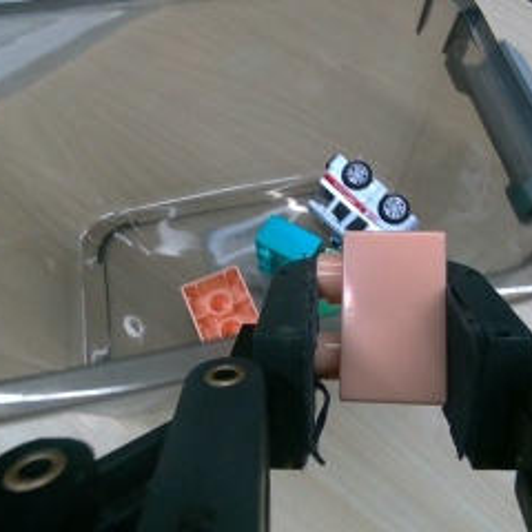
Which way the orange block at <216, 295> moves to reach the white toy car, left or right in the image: right.
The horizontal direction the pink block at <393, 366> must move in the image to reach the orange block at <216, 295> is left.
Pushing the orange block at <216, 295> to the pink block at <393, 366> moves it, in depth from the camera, closer
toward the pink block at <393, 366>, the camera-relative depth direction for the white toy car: closer
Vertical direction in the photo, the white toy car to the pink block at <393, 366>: down.
